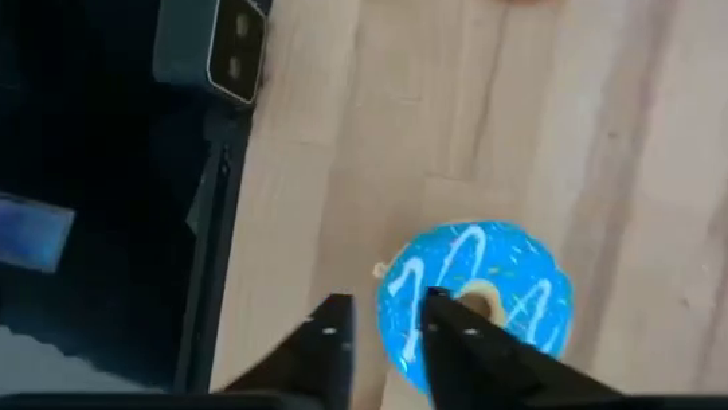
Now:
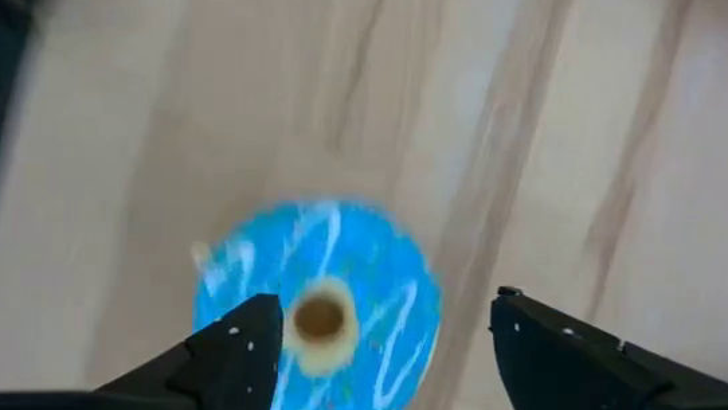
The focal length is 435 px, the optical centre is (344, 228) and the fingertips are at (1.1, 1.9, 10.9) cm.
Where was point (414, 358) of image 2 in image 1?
[553, 339]
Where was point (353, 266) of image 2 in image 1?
[497, 271]
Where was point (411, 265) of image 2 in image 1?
[544, 267]
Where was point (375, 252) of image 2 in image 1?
[513, 259]
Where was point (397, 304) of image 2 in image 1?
[534, 298]
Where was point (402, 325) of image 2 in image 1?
[540, 314]
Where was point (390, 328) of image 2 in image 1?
[530, 316]
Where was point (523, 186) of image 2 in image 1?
[639, 193]
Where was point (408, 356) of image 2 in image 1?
[548, 338]
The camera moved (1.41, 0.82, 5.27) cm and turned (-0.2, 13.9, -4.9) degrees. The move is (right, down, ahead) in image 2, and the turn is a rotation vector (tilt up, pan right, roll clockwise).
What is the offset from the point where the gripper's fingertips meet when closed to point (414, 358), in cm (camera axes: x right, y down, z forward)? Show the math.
Match in image 1: (553, 339)
Lens distortion: small
Without the rotation = (553, 339) rotated by (0.2, -13.9, 4.9) degrees = (426, 341)
Disparity in y = 341 − 358 = -17 px
Pixels from centre = 341 − 228 = 113 px
Depth = (focal length × move down − pixels from centre × move ahead) / disparity = (435 × 0.82 − 113 × 5.27) / (-17) = (356.7 − 595.51) / (-17) = -238.81 / (-17) = 14.0 cm
Right of the camera = (x − centre x) × depth / focal length = (414 − 344) × 14.0 / 435 = 2.3 cm
Down from the camera = (y − centre y) × depth / focal length = (358 − 228) × 14.0 / 435 = 4.2 cm
Offset = (right, down, depth) − fingertips = (2.3, 4.2, 14.0) − (1.1, 1.9, 10.9) = (1.2, 2.3, 3.1) cm
Between the fingers? no
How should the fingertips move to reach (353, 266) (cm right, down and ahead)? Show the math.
Match in image 1: (497, 271)
Lens distortion: small
Without the rotation = (497, 271) rotated by (0.2, -13.9, 4.9) degrees = (382, 275)
Disparity in x = 382 − 353 = 29 px
Pixels from centre = 382 − 344 = 38 px
Depth = (focal length × move right − pixels from centre × move ahead) / disparity = (435 × 1.41 − 38 × 5.27) / 29 = (613.35 − 200.26) / 29 = 413.09 / 29 = 14.2 cm
Right of the camera = (x − centre x) × depth / focal length = (353 − 344) × 14.2 / 435 = 0.3 cm
Down from the camera = (y − centre y) × depth / focal length = (266 − 228) × 14.2 / 435 = 1.2 cm
Offset = (right, down, depth) − fingertips = (0.3, 1.2, 14.2) − (1.1, 1.9, 10.9) = (-0.8, -0.7, 3.3) cm
Between the fingers? no
